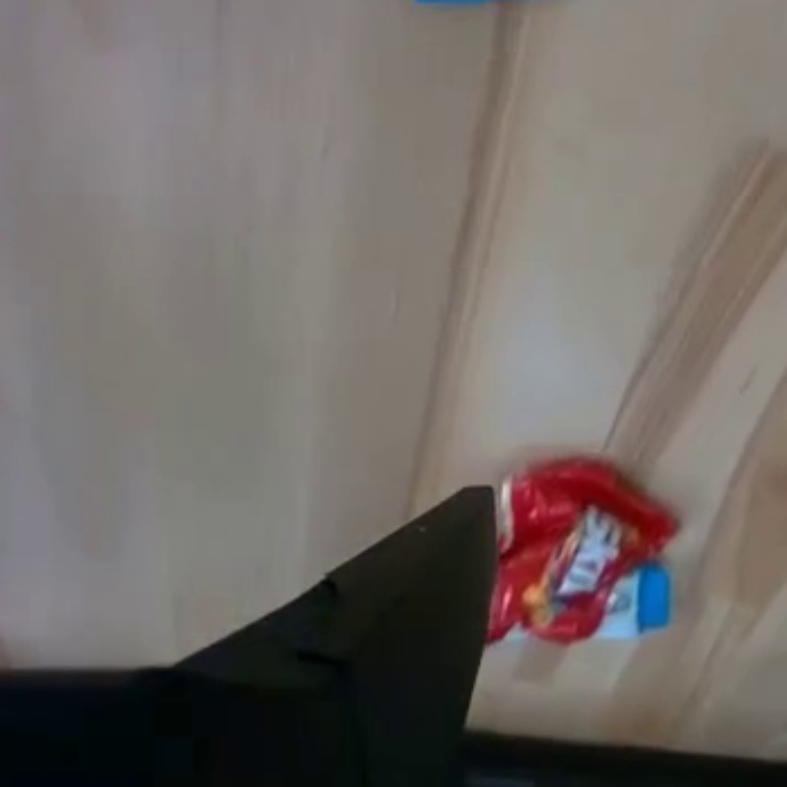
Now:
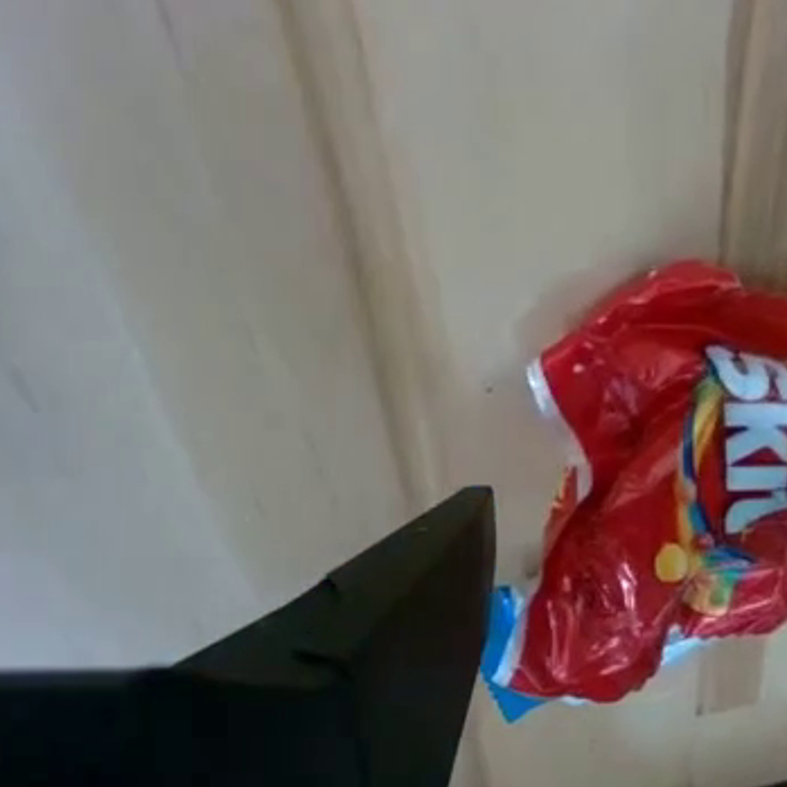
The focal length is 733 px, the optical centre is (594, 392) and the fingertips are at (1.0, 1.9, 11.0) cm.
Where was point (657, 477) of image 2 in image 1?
[541, 554]
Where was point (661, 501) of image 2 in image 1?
[538, 565]
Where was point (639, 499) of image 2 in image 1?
[528, 560]
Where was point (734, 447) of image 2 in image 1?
[579, 555]
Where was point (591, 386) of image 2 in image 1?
[528, 503]
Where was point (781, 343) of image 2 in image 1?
[625, 512]
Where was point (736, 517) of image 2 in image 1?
[567, 586]
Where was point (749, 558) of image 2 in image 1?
[568, 605]
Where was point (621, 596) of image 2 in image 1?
[499, 601]
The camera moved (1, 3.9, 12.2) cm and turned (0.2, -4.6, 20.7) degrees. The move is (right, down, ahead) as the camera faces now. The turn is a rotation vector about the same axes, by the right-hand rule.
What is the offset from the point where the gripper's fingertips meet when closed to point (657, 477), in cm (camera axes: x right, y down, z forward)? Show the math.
Match in image 1: (541, 554)
Lens distortion: small
Corrected for the turn = (541, 554) rotated by (-0.2, 4.6, -20.7) degrees = (660, 555)
Disparity in y = 555 - 477 = 78 px
Pixels from centre = 555 - 392 = 163 px
Depth = (focal length · move down - pixels from centre · move ahead) / disparity = (733 · 3.9 - 163 · 12.2) / 78 = (2858.7 - 1988.6) / 78 = 870.1 / 78 = 11.2 cm
Right of the camera = (x - centre x) · depth / focal length = (657 - 594) · 11.2 / 733 = 1.0 cm
Down from the camera = (y - centre y) · depth / focal length = (477 - 392) · 11.2 / 733 = 1.3 cm
Offset = (right, down, depth) - fingertips = (1.0, 1.3, 11.2) - (1.0, 1.9, 11.0) = (0.0, -0.6, 0.2) cm
Would closing now pinch that exact spot? yes
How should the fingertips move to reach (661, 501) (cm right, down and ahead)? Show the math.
Match in image 1: (538, 565)
Lens distortion: small
Corrected for the turn = (538, 565) rotated by (-0.2, 4.6, -20.7) degrees = (661, 566)
Disparity in y = 566 - 501 = 65 px
Pixels from centre = 566 - 392 = 174 px
Depth = (focal length · move down - pixels from centre · move ahead) / disparity = (733 · 3.9 - 174 · 12.2) / 65 = (2858.7 - 2122.8) / 65 = 735.9 / 65 = 11.3 cm
Right of the camera = (x - centre x) · depth / focal length = (661 - 594) · 11.3 / 733 = 1.0 cm
Down from the camera = (y - centre y) · depth / focal length = (501 - 392) · 11.3 / 733 = 1.7 cm
Offset = (right, down, depth) - fingertips = (1.0, 1.7, 11.3) - (1.0, 1.9, 11.0) = (0.0, -0.2, 0.3) cm
Would closing now pinch that exact spot? yes
